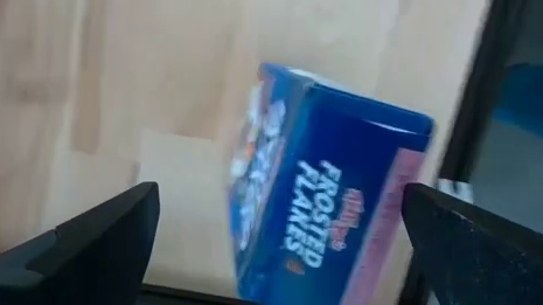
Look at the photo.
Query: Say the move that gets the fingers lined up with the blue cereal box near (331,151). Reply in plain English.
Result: 0.5 in right and 0.6 in up to line up with the blue cereal box.
